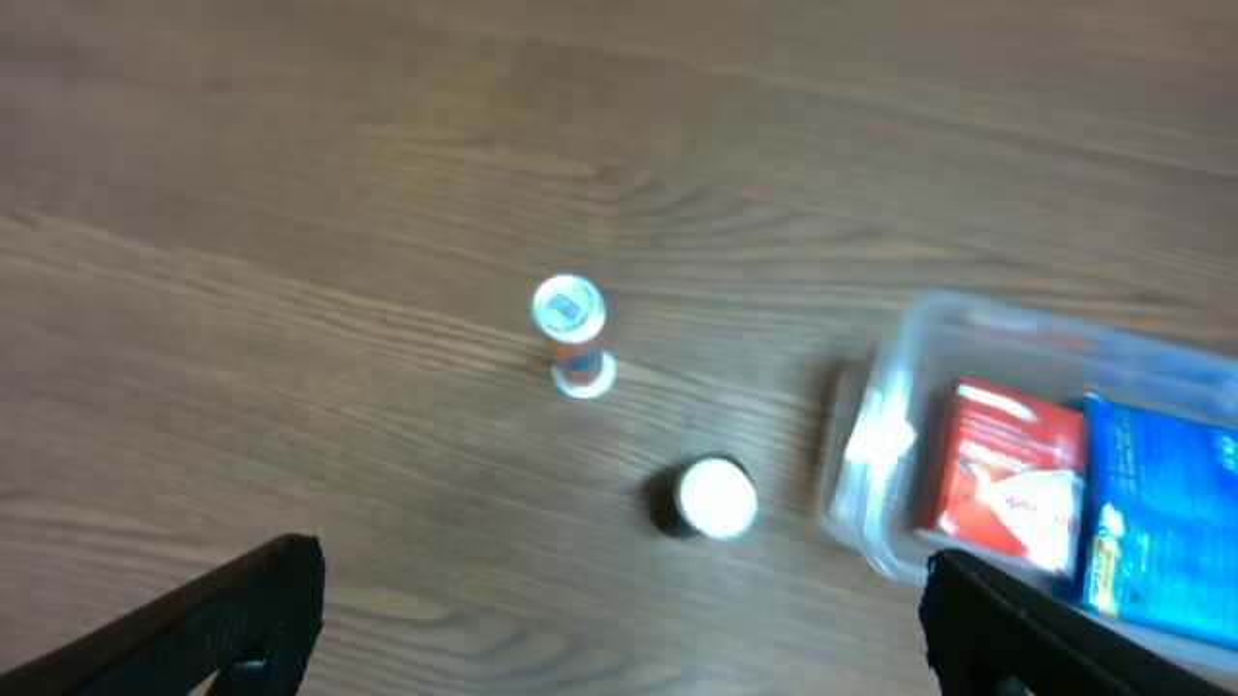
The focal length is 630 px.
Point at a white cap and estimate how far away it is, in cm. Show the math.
Location: (716, 492)
Endpoints: (676, 498), (757, 498)
Span in pixels = 757 − 676 = 81 px
Real span ≈ 3.3 cm
Distance from the camera = focal length × real span ÷ span in pixels = 630 × 3.3 ÷ 81 = 25.7 cm
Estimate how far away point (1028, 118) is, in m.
0.425
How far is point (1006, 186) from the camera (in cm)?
41.3
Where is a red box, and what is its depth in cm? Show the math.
Location: (1012, 476)
Endpoints: (1000, 553), (1027, 396)
Span in pixels = √((1027 − 1000)² + (553 − 396)²) = 159 px
Real span ≈ 8.7 cm
Distance from the camera = focal length × real span ÷ span in pixels = 630 × 8.7 ÷ 159 = 34.5 cm
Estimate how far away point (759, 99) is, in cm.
42.5
